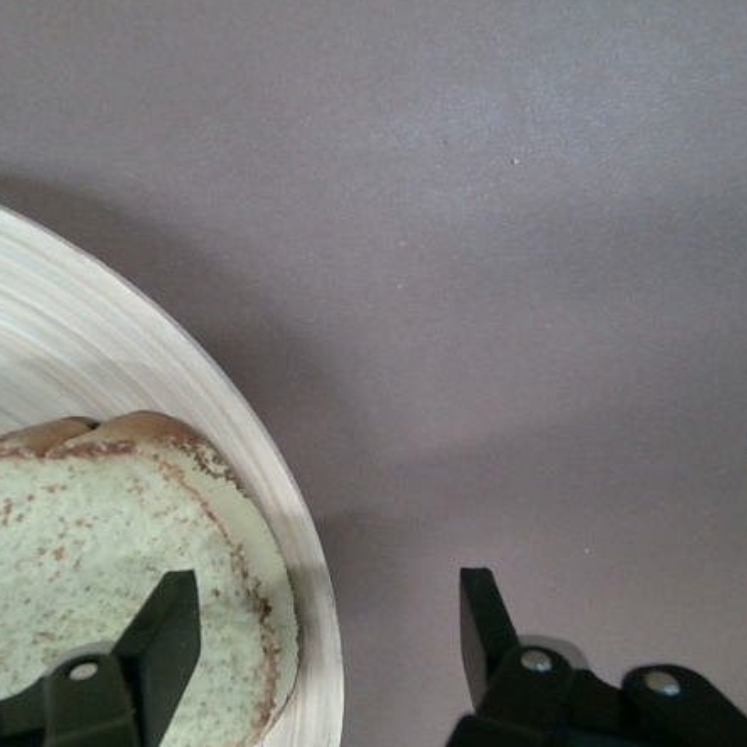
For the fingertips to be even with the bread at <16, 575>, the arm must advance 1.0 cm.
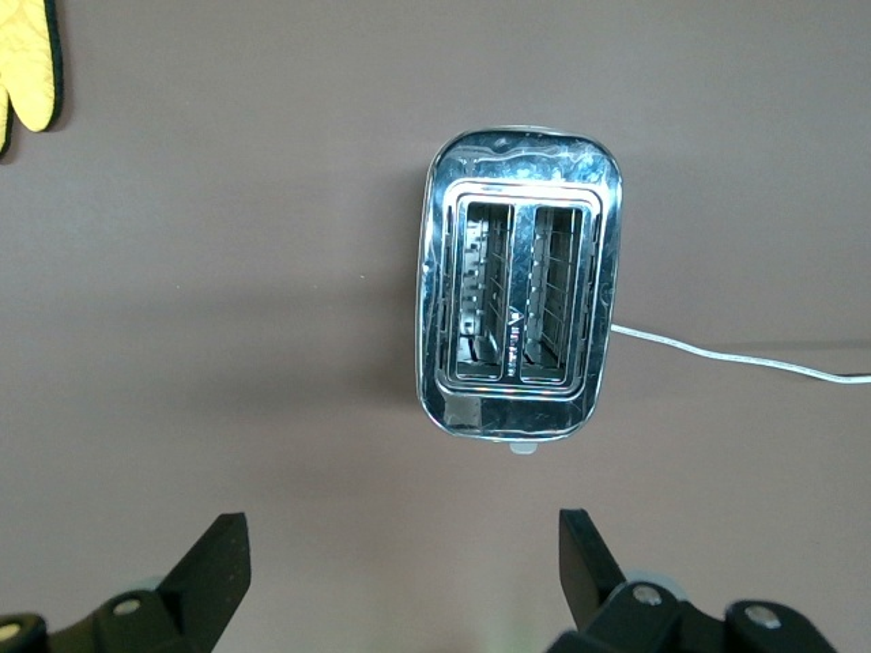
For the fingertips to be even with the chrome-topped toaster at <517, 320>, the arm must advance 25.7 cm.
